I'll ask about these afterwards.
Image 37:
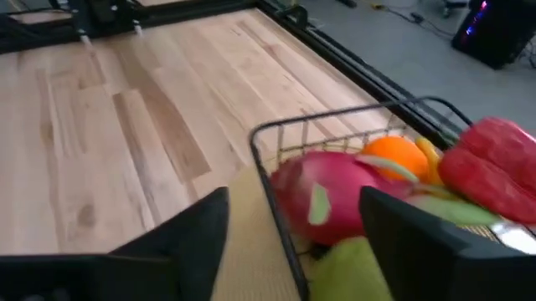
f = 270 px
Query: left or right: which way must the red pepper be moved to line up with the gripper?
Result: Left.
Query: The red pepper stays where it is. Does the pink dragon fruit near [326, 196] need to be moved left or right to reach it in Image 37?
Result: Right.
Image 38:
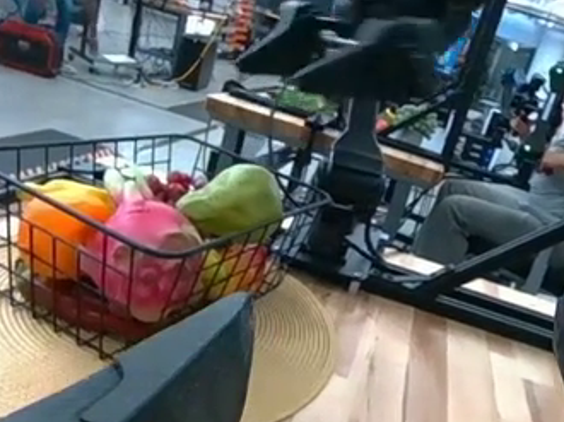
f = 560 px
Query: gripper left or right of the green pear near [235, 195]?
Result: Right.
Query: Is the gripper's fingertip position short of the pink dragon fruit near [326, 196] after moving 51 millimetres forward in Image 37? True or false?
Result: True.
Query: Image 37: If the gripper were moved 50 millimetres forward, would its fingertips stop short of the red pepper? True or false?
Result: True.
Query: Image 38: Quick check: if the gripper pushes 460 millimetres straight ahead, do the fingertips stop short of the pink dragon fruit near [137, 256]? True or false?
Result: False.
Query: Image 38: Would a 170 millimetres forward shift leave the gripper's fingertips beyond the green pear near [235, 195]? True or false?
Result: False.
